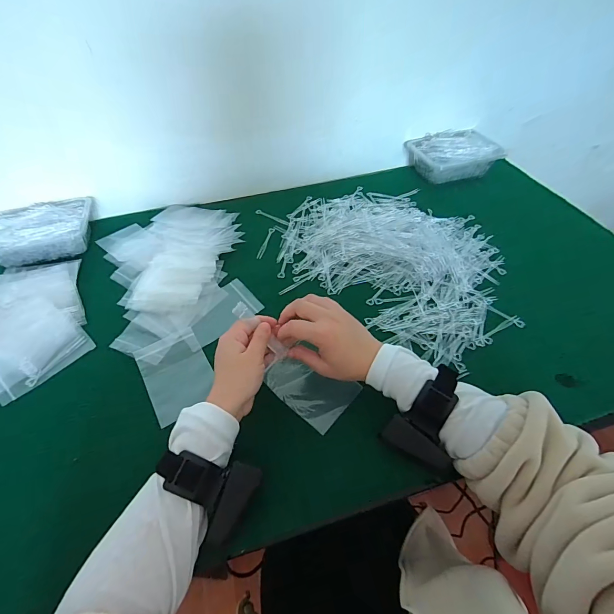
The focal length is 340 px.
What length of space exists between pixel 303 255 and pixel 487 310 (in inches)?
11.94

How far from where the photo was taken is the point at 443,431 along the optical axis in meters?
0.353

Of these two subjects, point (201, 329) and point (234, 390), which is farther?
point (201, 329)

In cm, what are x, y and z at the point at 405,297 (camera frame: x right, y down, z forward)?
(15.1, -1.4, 51.6)

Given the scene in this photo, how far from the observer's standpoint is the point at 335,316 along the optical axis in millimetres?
386

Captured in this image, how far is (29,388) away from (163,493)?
0.271 m

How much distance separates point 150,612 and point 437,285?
505 mm

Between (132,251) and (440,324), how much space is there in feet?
1.718

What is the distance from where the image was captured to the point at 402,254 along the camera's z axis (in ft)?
1.819

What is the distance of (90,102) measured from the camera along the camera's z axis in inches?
32.34

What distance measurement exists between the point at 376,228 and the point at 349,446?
14.61 inches

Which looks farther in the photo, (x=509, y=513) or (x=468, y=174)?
(x=468, y=174)

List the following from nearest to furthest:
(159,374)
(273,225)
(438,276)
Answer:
(159,374), (438,276), (273,225)

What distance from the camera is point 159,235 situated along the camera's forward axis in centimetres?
61.5

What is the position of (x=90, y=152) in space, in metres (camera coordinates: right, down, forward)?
(-0.554, -0.395, 0.860)

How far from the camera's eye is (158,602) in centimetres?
27.7

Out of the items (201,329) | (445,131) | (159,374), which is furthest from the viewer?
(445,131)

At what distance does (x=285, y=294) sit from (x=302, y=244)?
0.119 meters

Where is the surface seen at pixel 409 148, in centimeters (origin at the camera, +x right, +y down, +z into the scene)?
(22.2, -34.2, 72.8)

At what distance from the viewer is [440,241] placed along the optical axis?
57.5 centimetres

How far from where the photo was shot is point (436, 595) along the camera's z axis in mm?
303

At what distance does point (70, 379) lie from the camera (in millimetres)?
453
